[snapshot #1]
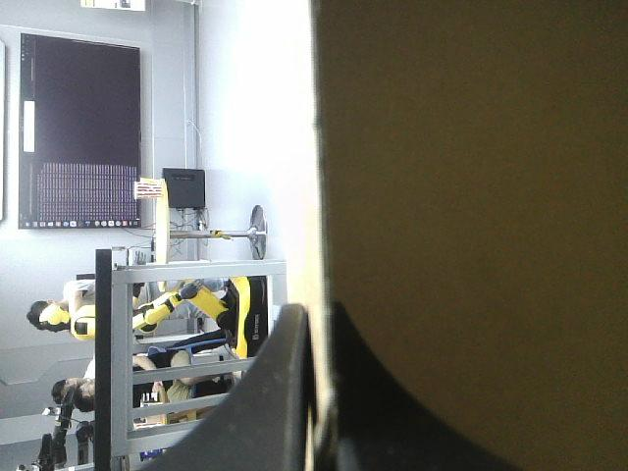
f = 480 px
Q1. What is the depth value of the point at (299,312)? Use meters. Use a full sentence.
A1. By my estimate, the point at (299,312) is 0.11 m from the camera.

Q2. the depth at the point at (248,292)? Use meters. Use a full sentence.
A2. The z-distance from the camera to the point at (248,292) is 3.69 m.

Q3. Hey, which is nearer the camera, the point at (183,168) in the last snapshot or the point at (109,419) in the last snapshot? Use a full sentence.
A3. Between the point at (109,419) in the last snapshot and the point at (183,168) in the last snapshot, the nearer to the camera turns out to be the point at (109,419) in the last snapshot.

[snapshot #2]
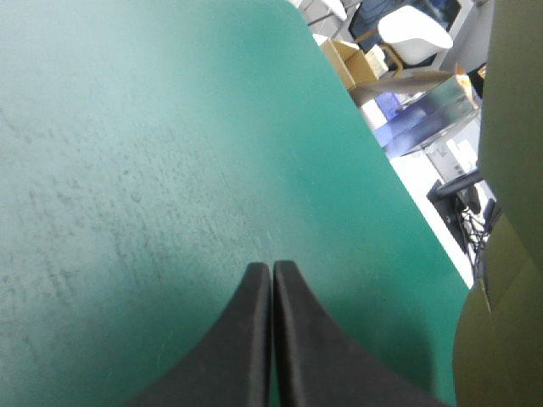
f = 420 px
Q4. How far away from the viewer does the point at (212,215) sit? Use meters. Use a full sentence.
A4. From the lens, the point at (212,215) is about 0.41 m away.

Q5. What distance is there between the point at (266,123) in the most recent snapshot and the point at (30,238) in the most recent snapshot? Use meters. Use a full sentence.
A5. distance from the point at (266,123) in the most recent snapshot to the point at (30,238) in the most recent snapshot is roughly 0.36 m

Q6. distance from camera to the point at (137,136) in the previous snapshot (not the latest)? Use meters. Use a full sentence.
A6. Along the camera's viewing axis, the point at (137,136) in the previous snapshot (not the latest) is 6.16 m out.

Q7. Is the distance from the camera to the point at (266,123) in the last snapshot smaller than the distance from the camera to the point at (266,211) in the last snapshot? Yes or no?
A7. no

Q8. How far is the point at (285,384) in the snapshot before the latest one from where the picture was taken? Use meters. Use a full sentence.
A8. The point at (285,384) in the snapshot before the latest one is at a depth of 0.08 m.

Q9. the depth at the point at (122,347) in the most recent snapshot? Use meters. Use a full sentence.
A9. The depth at the point at (122,347) in the most recent snapshot is 0.29 m.

